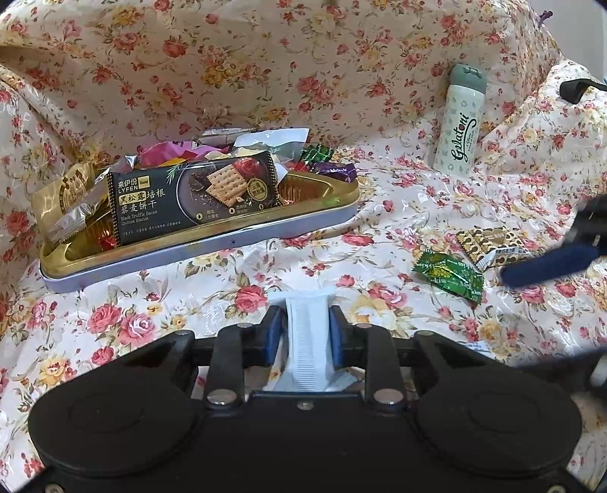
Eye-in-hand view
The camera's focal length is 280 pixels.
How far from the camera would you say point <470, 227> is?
26.5 cm

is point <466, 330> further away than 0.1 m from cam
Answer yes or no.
yes

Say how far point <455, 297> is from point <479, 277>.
2.7 cm

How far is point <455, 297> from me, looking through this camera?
18.6 cm

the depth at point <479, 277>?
18.8 cm

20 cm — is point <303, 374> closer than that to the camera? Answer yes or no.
yes

